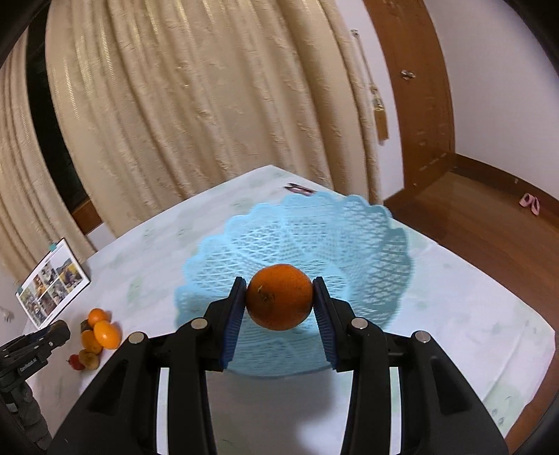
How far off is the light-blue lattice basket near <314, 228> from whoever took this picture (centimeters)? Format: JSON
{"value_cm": 25.9}

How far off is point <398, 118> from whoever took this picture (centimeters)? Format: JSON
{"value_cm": 109.5}

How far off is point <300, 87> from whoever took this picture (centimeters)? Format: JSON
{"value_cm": 68.5}

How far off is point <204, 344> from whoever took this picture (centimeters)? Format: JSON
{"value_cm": 6.9}

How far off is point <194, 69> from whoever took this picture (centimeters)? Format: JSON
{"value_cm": 50.5}

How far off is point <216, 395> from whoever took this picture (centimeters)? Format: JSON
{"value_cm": 14.1}

